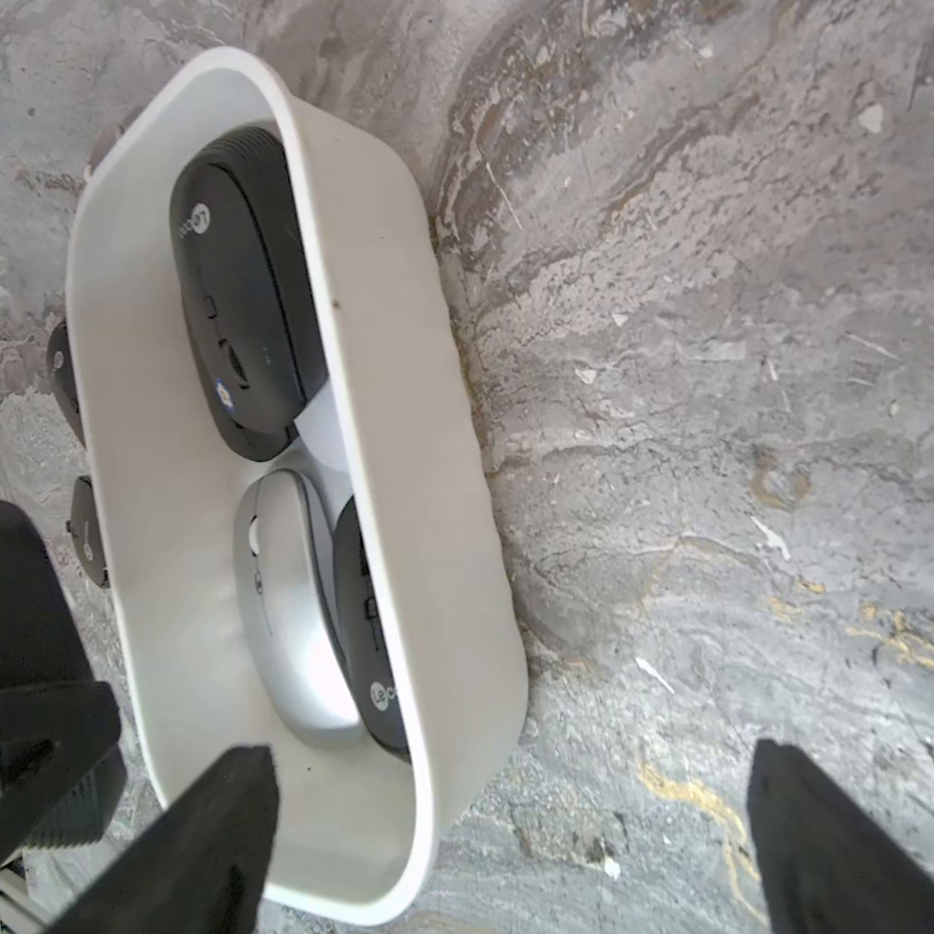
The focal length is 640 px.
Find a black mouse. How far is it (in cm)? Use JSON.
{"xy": [353, 614], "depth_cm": 21.6}
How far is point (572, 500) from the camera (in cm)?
20.7
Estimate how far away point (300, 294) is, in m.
0.209
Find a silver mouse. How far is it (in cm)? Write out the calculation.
Position in the image: (282, 566)
Opposite edges: (268, 473), (314, 744)
Size in the image = sqrt((314 - 268)^2 + (744 - 473)^2) = 275 px
Actual size ≈ 10.8 cm
Depth = focal length * actual size / size in the image = 640 * 10.8 / 275 = 25.1 cm
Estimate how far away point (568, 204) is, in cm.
20.0
